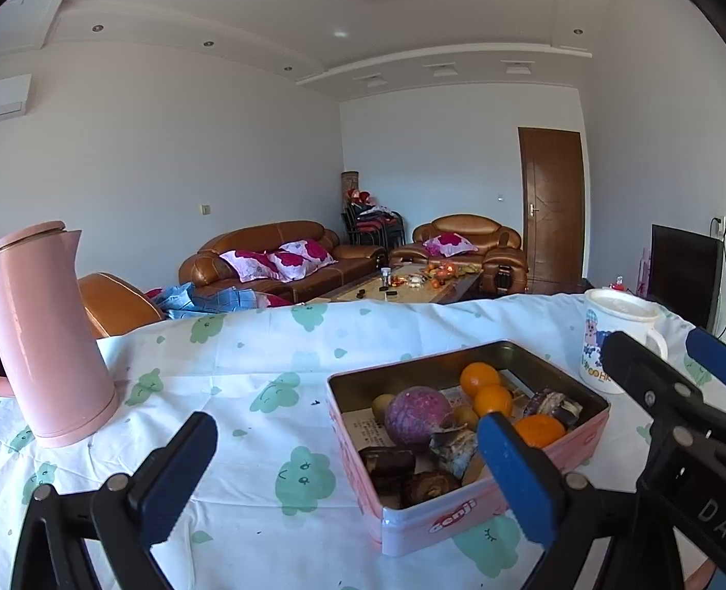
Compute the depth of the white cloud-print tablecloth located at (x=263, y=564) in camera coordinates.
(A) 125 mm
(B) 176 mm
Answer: A
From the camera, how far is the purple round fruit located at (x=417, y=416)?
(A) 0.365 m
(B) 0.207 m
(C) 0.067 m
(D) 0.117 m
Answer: B
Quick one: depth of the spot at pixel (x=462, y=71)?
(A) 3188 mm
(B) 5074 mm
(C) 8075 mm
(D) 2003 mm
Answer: A
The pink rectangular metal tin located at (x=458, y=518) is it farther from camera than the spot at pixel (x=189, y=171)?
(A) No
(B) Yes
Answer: A
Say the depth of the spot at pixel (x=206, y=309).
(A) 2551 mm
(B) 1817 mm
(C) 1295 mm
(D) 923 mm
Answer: C
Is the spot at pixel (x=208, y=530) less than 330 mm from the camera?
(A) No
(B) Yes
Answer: B
